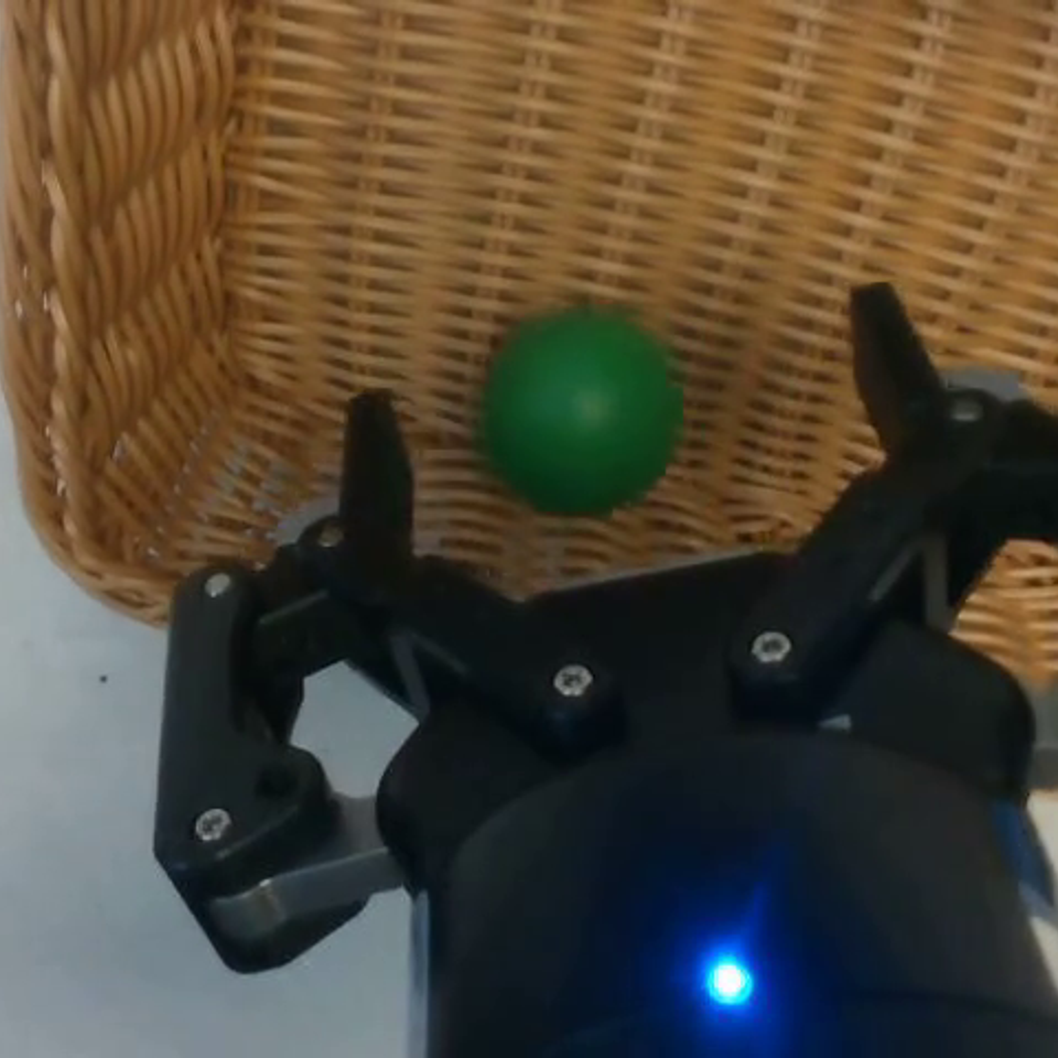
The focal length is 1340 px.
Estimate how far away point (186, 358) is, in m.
0.30
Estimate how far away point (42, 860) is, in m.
0.41
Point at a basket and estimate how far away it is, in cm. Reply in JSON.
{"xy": [111, 331], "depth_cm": 26.8}
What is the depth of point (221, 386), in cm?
30.8
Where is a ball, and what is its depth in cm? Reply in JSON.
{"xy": [576, 413], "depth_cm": 27.9}
